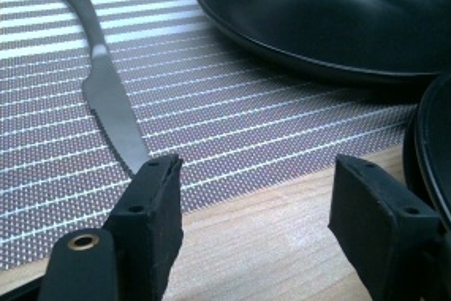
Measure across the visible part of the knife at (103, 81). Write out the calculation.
Real size ≈ 2.1 cm
Edges: (83, 89), (117, 76)
Size in pixels = √((117 − 83)² + (89 − 76)²) = 36 px
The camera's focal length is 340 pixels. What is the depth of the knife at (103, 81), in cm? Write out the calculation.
Distance from the camera = focal length × real size ÷ size in pixels = 340 × 2.1 ÷ 36 = 19.8 cm
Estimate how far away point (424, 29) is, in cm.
26.0
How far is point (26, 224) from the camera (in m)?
0.133
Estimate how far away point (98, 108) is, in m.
0.182
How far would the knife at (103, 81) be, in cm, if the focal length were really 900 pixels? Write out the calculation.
Distance from the camera = focal length × real size ÷ size in pixels = 900 × 2.1 ÷ 36 = 52.5 cm
